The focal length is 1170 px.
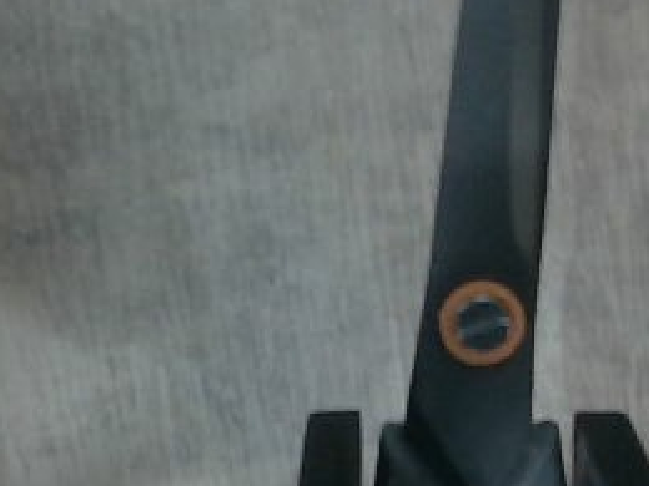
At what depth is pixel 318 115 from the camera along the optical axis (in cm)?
18.1

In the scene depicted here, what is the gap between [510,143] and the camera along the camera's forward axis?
0.14 metres

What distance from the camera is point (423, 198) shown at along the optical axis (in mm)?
183

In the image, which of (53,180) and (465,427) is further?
(53,180)

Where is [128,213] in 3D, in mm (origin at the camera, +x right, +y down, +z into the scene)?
(-31, -5, 187)

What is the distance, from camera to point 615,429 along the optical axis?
0.478 ft

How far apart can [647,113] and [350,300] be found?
0.181 feet

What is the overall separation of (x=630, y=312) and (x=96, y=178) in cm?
8.8

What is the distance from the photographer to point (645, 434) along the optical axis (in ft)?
0.62

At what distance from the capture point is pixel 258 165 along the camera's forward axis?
0.603 feet

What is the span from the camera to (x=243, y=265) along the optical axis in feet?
0.61

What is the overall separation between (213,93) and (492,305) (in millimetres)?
63

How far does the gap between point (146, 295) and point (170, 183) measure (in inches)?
0.75

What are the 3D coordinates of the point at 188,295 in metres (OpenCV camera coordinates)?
(-0.022, 0.008, 0.189)

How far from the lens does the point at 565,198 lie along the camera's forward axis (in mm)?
181

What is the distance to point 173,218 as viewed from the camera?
0.612 ft

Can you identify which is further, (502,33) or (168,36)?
(168,36)

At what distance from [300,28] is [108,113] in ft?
0.11

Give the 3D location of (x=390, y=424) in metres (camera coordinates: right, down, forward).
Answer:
(0.008, 0.023, 0.147)

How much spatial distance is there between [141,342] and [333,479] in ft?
0.22

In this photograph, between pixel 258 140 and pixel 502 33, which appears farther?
pixel 258 140
